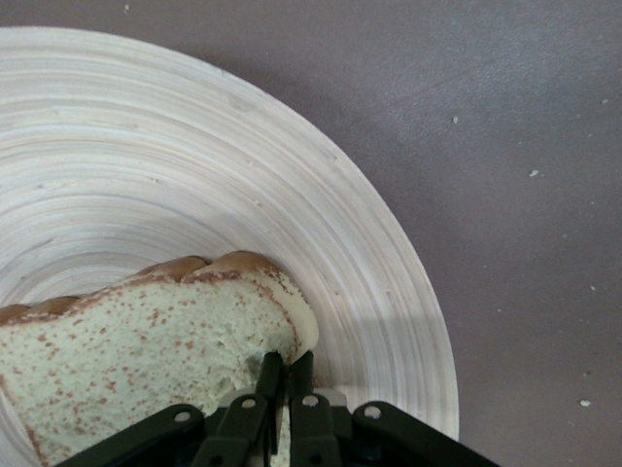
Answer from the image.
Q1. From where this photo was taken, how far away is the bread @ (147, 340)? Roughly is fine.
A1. Approximately 6 in

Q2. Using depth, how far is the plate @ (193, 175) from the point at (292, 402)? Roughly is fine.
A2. Approximately 4 in

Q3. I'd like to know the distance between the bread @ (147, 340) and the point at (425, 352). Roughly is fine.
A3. Approximately 5 in

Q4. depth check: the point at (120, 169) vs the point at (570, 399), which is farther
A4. The point at (570, 399)

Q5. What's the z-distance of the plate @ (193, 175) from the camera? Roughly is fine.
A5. Approximately 6 in

